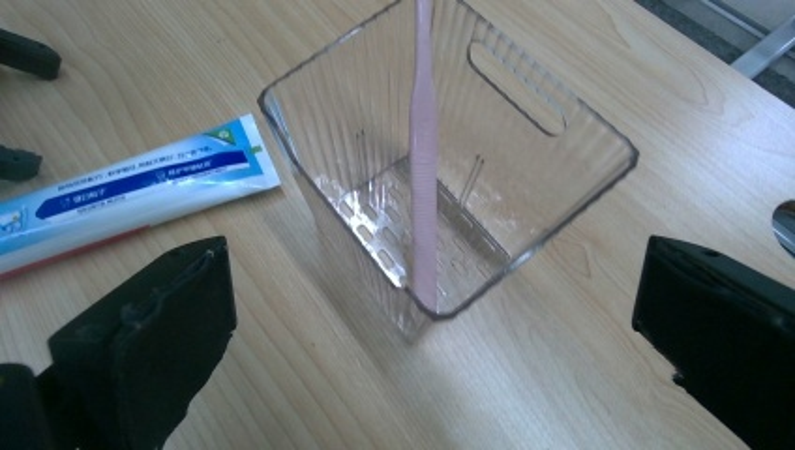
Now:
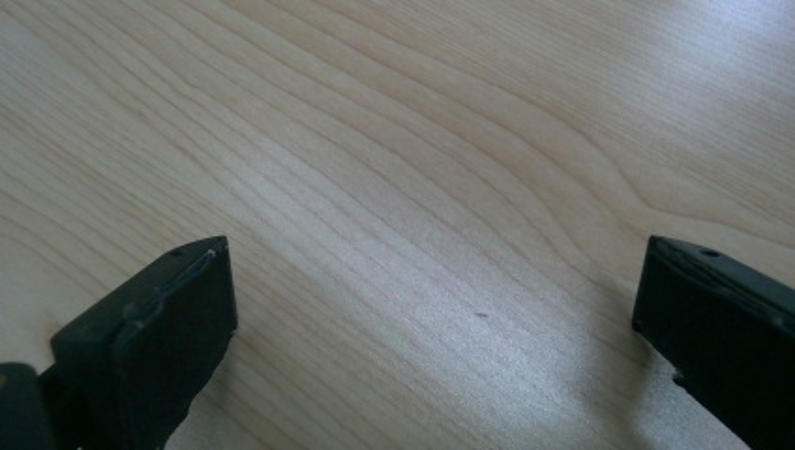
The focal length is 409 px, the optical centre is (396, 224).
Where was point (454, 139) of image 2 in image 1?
out of view
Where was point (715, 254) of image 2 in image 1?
on the gripper
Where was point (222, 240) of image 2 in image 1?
on the gripper
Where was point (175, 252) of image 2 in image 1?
on the gripper
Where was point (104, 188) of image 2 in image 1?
out of view
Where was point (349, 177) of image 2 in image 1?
out of view
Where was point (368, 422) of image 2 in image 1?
out of view
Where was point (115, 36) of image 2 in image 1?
out of view
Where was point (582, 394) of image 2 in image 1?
out of view
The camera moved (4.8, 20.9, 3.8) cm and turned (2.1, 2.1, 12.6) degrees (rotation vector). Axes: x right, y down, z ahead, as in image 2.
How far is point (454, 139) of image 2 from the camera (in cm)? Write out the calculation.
In image 1: out of view, so can't triangulate
Depth ≈ 12.5 cm
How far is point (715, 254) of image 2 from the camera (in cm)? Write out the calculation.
In image 1: it moves with the camera, so can't triangulate
Depth ≈ 7.3 cm
